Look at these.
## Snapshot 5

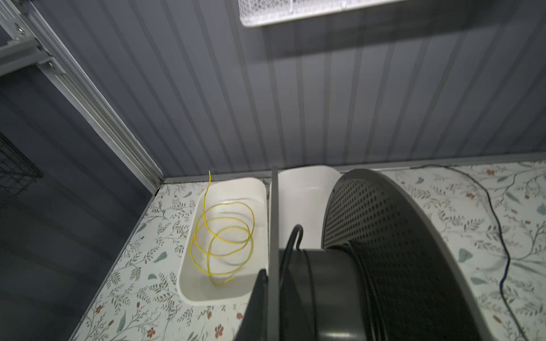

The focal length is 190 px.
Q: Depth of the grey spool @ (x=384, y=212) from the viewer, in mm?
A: 106 mm
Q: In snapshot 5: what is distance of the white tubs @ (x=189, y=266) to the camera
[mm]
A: 365 mm
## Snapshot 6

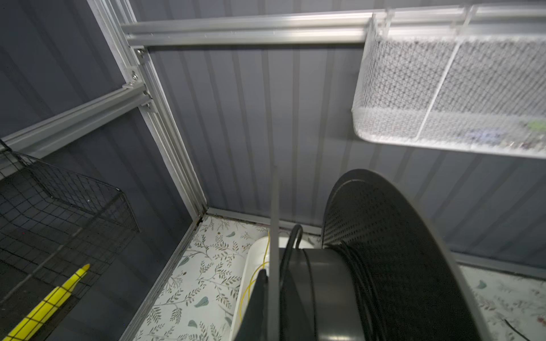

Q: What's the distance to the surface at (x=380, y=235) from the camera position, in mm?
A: 109 mm
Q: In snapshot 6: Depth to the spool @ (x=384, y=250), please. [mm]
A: 104 mm
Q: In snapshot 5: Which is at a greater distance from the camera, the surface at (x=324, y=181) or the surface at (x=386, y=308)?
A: the surface at (x=324, y=181)
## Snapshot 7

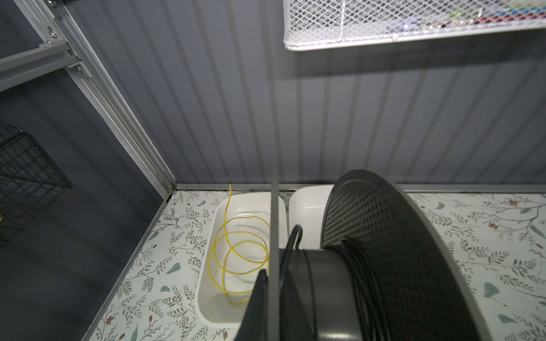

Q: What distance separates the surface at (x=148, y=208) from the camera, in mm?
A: 570 mm
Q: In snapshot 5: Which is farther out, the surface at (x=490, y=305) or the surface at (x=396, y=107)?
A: the surface at (x=396, y=107)
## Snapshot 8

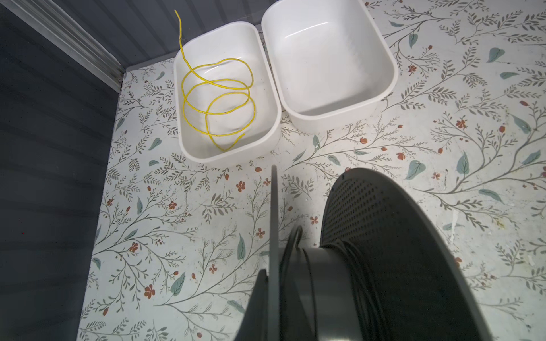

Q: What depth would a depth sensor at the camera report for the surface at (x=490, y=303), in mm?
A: 217 mm
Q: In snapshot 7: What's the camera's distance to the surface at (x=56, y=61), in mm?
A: 344 mm
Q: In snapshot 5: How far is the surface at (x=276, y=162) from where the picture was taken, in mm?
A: 573 mm
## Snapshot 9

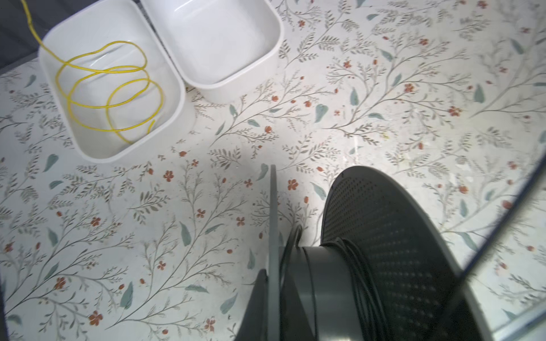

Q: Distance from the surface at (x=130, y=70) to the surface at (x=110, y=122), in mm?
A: 92 mm
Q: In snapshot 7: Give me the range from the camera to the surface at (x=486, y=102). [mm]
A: 368 mm
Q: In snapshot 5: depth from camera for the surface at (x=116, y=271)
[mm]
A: 432 mm
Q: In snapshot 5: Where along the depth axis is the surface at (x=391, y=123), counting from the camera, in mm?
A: 458 mm
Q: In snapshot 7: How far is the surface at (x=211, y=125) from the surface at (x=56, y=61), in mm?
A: 283 mm
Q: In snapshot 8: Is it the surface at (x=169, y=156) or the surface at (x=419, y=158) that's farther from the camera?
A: the surface at (x=169, y=156)
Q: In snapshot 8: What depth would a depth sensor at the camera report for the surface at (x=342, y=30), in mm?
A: 360 mm
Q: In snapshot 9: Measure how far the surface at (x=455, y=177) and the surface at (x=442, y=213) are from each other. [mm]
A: 53 mm
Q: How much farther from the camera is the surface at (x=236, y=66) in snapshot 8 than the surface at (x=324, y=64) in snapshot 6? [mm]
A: 64 mm
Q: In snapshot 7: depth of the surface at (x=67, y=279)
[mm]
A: 374 mm
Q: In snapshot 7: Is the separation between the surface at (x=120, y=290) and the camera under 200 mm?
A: no
